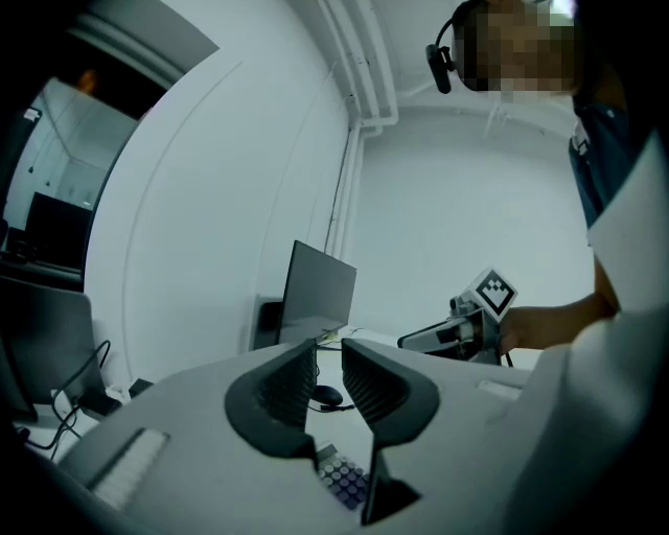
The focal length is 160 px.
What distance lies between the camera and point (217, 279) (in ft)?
1.446

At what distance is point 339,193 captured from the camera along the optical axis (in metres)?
1.164

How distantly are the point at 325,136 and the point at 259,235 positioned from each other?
2.917 feet

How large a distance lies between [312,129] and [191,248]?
36.35 inches

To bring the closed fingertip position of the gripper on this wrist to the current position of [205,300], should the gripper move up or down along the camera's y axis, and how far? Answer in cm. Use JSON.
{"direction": "down", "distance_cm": 5.4}

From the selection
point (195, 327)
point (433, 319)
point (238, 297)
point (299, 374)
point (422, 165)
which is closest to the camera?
point (299, 374)

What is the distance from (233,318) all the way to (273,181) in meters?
0.570

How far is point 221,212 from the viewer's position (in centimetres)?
42.2

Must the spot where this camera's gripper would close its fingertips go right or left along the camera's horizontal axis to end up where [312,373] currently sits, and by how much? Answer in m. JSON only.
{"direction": "left", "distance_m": 0.023}

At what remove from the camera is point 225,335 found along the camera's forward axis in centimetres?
46.7

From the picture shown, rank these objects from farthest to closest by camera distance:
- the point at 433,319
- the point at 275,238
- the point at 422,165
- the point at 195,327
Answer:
the point at 422,165 > the point at 433,319 > the point at 275,238 > the point at 195,327

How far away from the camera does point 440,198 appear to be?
1.210 m

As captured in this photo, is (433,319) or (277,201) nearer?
(277,201)

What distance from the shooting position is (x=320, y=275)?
59.1 cm

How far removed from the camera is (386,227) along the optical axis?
1.330m

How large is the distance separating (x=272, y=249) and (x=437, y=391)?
2.284 ft

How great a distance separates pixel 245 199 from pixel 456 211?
157.2 cm

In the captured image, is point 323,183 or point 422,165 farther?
point 422,165

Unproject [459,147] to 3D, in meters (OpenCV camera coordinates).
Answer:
(1.383, -1.287, 1.192)

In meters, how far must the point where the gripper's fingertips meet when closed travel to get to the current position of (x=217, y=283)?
0.503

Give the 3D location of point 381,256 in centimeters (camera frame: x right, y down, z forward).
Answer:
(41.4, -7.7, 130.7)

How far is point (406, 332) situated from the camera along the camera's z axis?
45.19 inches

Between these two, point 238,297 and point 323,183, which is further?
point 323,183

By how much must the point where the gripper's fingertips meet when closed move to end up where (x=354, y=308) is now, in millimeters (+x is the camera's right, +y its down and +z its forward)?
(184, 318, 1201)

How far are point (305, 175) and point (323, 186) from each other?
0.214m

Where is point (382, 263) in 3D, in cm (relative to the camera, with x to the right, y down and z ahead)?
(41.9, -1.4, 129.5)

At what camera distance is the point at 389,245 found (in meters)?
1.298
